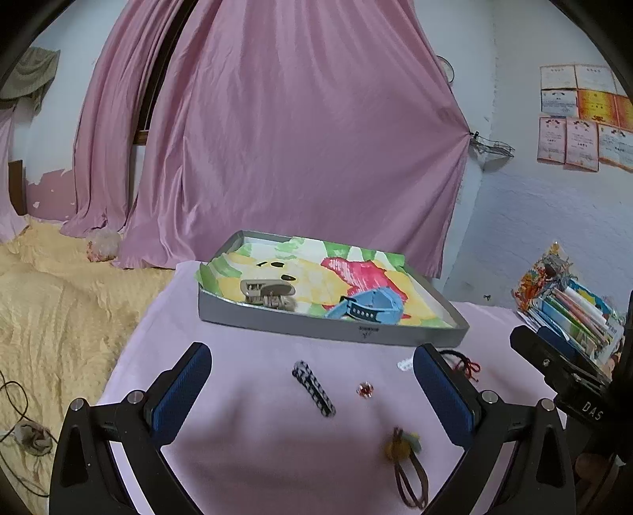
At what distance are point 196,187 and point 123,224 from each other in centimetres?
59.3

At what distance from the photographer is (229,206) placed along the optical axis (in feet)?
3.039

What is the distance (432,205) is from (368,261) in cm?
87.8

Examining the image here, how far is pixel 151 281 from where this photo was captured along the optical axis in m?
0.648

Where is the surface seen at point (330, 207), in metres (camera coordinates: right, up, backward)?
(0.075, 0.305, -1.056)

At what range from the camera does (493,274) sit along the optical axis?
3.546 ft

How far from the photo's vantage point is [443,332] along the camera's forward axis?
27.1cm

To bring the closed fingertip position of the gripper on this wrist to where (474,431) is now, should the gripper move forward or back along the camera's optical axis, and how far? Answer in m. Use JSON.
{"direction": "back", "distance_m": 0.079}

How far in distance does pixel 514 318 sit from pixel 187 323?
0.657 metres

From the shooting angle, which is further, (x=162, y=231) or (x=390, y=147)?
(x=390, y=147)

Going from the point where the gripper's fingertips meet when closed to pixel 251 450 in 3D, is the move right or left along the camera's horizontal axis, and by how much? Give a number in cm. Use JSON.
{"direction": "left", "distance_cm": 4.1}

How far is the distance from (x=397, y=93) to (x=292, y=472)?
1.313 metres

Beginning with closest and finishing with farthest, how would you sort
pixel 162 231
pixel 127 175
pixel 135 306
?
pixel 135 306 → pixel 162 231 → pixel 127 175

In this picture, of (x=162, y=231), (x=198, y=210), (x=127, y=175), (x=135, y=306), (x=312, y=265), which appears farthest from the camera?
(x=127, y=175)

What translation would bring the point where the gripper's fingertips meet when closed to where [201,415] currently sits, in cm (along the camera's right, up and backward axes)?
(-8.0, -6.5, -1.0)

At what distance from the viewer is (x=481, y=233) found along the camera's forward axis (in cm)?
118.7

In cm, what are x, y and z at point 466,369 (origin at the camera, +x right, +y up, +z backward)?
(18.3, -11.1, -23.3)

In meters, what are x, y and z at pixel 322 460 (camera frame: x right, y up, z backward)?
(0.006, -0.127, -0.133)

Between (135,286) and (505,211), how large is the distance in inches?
67.97

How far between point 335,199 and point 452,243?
82.8cm

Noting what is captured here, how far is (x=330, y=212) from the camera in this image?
1.063 meters

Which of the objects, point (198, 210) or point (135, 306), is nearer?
point (135, 306)

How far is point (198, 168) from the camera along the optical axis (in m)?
0.827

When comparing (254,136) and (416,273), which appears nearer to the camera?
(416,273)

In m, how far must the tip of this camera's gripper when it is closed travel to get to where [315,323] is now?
0.113

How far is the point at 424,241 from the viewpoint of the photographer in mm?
1196

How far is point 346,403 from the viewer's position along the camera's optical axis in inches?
7.34
